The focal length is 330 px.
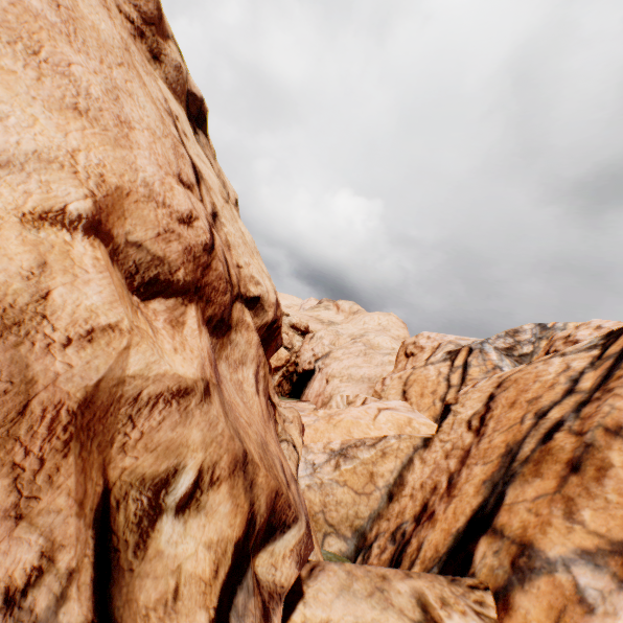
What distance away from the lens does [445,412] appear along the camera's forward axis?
15.9m

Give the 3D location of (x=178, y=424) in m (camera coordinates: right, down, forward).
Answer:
(-1.34, 1.14, 3.40)

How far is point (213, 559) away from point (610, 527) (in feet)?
21.6

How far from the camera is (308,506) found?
49.3 feet

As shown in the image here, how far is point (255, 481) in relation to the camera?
4.39 meters

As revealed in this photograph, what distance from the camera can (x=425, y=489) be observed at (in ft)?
41.0

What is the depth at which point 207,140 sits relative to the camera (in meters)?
10.6

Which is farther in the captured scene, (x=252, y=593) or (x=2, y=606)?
(x=252, y=593)

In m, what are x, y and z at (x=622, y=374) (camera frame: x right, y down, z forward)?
(7.66, 1.56, 8.15)

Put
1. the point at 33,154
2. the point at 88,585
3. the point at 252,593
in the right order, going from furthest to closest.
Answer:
the point at 252,593 → the point at 33,154 → the point at 88,585

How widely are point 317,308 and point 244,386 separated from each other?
61.0 m

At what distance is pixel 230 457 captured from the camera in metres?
3.95

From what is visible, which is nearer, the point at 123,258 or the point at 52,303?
the point at 52,303

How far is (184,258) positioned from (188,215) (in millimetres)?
705

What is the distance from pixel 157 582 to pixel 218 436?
1306mm

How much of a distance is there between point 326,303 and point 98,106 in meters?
66.4

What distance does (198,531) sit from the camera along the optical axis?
349cm

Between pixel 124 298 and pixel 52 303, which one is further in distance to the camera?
pixel 124 298

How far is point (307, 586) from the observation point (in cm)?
697

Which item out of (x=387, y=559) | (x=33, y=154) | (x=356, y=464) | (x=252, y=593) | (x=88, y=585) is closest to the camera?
(x=88, y=585)

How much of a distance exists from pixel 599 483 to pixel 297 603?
6.31 metres

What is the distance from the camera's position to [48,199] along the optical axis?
274 cm

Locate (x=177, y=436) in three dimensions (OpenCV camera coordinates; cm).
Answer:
(-135, 125, 338)
